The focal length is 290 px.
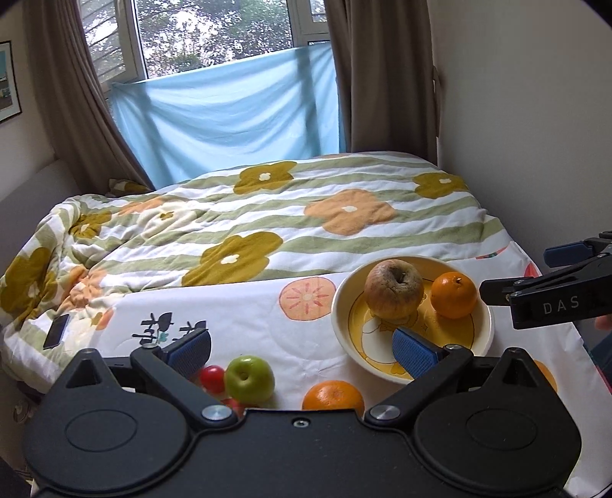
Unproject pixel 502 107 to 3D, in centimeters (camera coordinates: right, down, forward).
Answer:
(73.6, -57.8, 72.5)

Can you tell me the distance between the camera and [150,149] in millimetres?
1424

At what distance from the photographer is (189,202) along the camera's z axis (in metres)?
1.11

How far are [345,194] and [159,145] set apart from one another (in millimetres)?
1173

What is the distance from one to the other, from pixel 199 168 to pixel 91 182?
72.9cm

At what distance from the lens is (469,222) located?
2.396 feet

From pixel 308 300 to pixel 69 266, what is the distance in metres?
0.96

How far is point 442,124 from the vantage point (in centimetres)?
117.7

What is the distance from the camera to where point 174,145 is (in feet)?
4.71

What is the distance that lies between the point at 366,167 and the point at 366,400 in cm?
102.8

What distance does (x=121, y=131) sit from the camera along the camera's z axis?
1320 mm

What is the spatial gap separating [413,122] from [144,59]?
154.3 cm

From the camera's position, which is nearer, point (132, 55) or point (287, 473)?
point (287, 473)

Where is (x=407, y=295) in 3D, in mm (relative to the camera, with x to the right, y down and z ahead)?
(115, 32, 294)

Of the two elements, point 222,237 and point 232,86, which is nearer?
point 222,237

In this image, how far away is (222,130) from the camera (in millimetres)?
1422

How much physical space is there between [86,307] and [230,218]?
59.5 cm

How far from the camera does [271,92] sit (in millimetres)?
1321

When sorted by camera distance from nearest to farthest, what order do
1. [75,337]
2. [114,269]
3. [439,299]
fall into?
1. [439,299]
2. [75,337]
3. [114,269]

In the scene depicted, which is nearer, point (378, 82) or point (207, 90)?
point (378, 82)

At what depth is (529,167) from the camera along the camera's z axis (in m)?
0.69

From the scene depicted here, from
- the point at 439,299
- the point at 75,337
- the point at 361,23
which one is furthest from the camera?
the point at 361,23

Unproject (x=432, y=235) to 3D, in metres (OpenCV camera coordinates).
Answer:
(0.373, -0.086, 0.744)
